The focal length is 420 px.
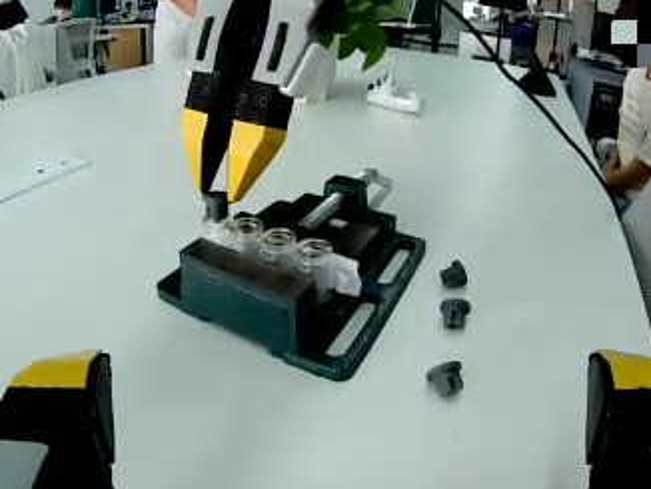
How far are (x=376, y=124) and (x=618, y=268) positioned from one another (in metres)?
0.422

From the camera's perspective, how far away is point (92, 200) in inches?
14.40

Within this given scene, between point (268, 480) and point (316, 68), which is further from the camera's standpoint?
point (316, 68)

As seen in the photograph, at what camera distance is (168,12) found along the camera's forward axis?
1.267 m

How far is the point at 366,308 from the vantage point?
26.2 cm

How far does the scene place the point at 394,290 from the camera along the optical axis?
0.886 ft

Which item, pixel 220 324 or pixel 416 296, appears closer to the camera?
pixel 220 324

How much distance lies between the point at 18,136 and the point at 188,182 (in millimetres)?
374

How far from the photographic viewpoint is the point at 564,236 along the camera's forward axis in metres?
0.344

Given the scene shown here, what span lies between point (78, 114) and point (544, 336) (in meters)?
0.746

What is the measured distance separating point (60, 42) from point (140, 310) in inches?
42.09

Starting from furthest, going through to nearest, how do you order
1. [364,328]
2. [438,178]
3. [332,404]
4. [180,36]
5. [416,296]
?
1. [180,36]
2. [438,178]
3. [416,296]
4. [364,328]
5. [332,404]

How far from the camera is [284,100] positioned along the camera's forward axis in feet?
0.695

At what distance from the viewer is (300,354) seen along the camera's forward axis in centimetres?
21.8

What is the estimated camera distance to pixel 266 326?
217 mm

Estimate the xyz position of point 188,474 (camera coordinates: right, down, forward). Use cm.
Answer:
(-5.9, 10.2, 15.7)

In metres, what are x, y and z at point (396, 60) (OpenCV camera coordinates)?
(0.233, -0.598, 1.276)
